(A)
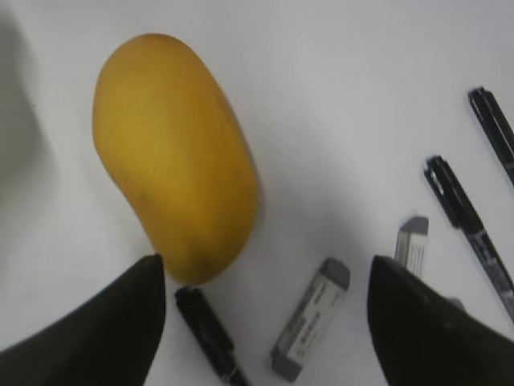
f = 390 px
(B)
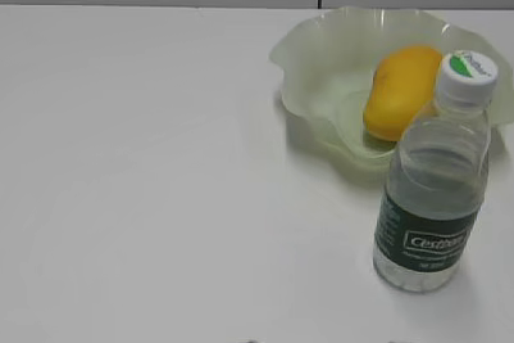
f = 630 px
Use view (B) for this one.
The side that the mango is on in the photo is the right.
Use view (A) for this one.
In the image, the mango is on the left.
